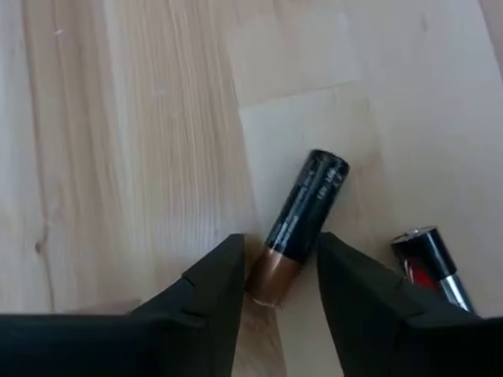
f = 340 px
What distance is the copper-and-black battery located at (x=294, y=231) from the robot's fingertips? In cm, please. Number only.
0.9

